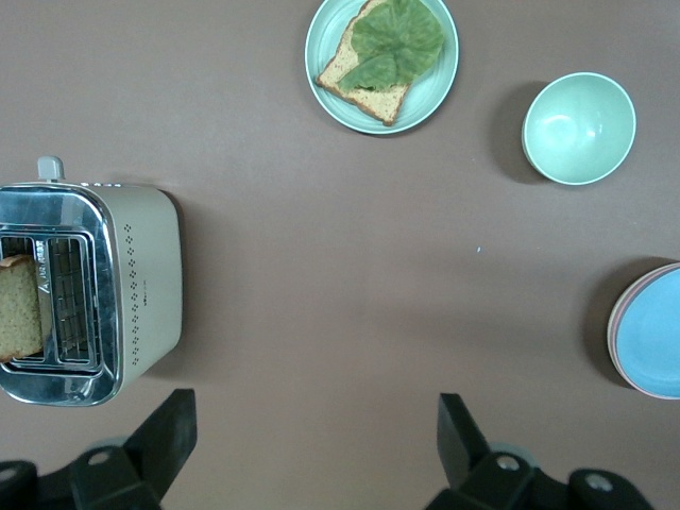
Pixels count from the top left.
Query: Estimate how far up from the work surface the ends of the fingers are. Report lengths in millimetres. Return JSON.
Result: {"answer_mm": 437}
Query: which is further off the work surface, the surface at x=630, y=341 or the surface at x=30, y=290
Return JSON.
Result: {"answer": "surface at x=30, y=290"}
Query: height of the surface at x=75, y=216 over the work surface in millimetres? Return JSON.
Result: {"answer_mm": 171}
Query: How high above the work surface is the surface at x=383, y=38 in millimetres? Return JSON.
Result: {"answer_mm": 20}
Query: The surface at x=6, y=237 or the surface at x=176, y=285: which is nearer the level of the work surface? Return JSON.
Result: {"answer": "surface at x=176, y=285"}
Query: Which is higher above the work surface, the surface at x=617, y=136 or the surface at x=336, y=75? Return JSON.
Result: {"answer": "surface at x=617, y=136"}
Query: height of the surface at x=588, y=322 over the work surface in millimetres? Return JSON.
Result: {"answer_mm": 0}
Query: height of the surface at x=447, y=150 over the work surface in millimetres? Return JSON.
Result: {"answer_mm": 0}
